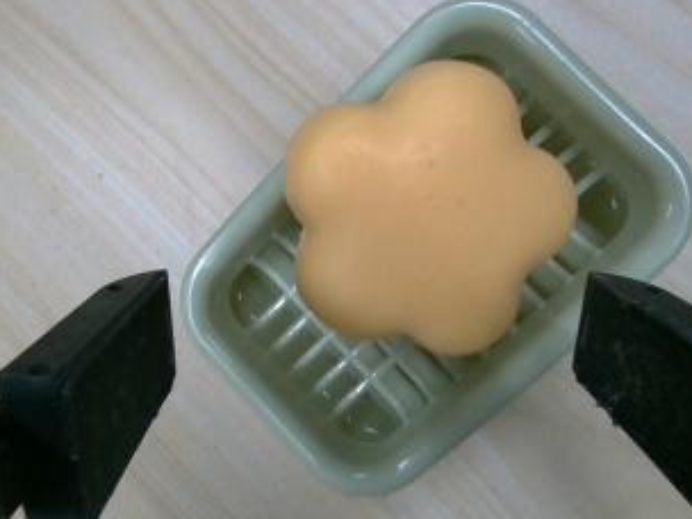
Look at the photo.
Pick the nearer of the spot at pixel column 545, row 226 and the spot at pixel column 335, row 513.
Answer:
spot at pixel column 545, row 226
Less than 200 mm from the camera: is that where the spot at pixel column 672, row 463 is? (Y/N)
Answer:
Y
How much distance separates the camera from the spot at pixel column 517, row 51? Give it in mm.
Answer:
124
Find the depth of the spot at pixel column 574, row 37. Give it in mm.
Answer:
146
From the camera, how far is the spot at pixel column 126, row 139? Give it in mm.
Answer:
168
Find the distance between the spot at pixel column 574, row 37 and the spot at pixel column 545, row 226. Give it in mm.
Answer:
74
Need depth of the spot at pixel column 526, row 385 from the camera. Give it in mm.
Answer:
127
